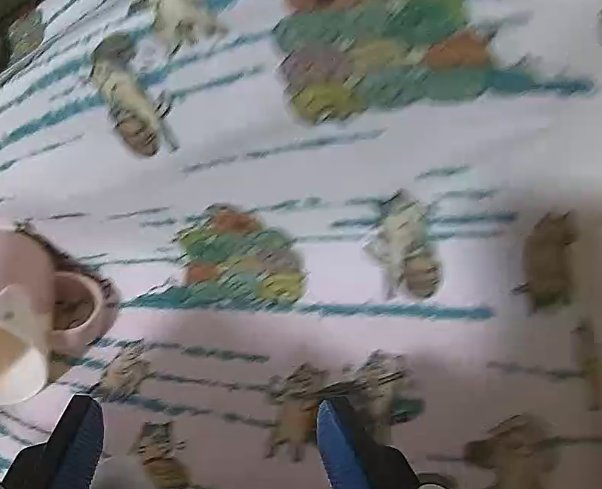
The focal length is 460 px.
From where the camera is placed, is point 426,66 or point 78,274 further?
point 78,274

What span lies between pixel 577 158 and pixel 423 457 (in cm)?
12.5

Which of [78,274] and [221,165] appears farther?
[78,274]

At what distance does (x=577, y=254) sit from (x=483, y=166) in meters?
0.059

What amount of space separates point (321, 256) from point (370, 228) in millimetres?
30

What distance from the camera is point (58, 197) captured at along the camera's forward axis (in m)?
0.227

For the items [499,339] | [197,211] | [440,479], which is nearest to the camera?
[440,479]

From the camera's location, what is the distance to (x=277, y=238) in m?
0.223

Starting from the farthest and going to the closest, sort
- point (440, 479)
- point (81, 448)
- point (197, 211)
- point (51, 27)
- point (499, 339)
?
point (51, 27) → point (197, 211) → point (499, 339) → point (440, 479) → point (81, 448)

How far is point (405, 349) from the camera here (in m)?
0.186

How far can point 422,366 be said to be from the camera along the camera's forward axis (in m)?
0.178

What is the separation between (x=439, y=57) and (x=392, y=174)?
2.12 inches

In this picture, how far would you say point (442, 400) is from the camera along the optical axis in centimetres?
16.4

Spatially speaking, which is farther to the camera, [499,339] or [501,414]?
[499,339]

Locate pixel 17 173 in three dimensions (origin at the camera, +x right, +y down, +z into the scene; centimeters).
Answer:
(-15.4, -4.3, 21.8)

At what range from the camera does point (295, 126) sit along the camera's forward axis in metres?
0.171

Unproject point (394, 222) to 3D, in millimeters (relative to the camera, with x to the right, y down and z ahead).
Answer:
(41, -10, 198)

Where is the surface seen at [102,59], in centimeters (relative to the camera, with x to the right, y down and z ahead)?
(-7.5, -7.6, 16.0)

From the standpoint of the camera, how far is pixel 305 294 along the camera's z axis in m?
0.225

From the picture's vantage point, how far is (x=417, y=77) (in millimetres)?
146

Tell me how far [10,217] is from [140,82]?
0.161 meters

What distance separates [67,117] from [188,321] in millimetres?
125

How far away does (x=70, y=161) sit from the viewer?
0.671ft
